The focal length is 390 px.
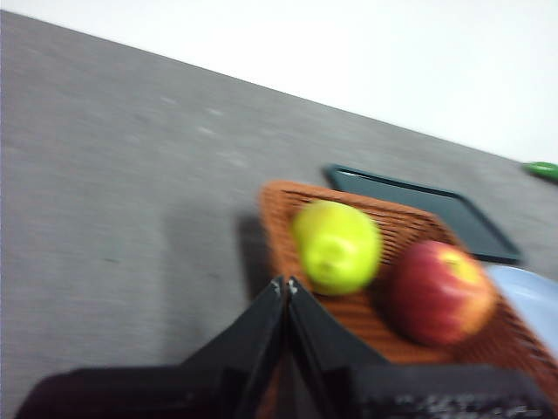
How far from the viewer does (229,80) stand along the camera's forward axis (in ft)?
2.396

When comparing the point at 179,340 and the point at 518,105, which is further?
the point at 518,105

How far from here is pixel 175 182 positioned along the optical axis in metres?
0.394

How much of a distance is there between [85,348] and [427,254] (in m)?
0.234

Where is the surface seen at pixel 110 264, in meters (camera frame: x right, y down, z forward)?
(-0.123, 0.038, 0.280)

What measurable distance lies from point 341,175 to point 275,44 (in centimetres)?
33.9

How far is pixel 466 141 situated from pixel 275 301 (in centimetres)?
100.6

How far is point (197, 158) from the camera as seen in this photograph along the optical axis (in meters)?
0.451

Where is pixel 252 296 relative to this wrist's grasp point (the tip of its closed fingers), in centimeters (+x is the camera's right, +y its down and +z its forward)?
(-2.5, 3.9, 17.2)

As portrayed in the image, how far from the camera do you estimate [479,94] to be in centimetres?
91.1

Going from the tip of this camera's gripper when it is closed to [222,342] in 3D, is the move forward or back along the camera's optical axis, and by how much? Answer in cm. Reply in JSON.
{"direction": "back", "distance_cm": 4.5}

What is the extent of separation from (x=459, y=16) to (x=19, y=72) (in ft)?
2.518

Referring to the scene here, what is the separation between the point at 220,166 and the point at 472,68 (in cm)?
68.4

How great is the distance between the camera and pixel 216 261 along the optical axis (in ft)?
1.057

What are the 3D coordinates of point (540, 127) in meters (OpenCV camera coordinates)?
(0.652, -0.211, 1.016)

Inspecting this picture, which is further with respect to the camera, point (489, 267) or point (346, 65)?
point (346, 65)

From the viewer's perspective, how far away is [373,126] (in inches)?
32.76

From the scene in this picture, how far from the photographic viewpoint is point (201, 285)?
295mm

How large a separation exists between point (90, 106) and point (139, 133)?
0.227ft

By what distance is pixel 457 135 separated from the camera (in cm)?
96.9

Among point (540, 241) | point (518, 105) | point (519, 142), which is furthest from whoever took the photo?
point (519, 142)

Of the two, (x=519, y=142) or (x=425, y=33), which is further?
(x=519, y=142)

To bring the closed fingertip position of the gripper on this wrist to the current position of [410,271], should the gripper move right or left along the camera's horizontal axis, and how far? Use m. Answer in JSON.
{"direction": "right", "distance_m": 0.092}

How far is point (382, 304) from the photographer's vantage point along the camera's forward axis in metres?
0.332

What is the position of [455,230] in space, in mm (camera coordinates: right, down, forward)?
(234, 27, 547)

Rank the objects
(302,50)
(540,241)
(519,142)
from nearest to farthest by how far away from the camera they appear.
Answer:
(540,241)
(302,50)
(519,142)

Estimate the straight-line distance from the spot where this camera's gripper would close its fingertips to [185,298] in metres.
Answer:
0.166
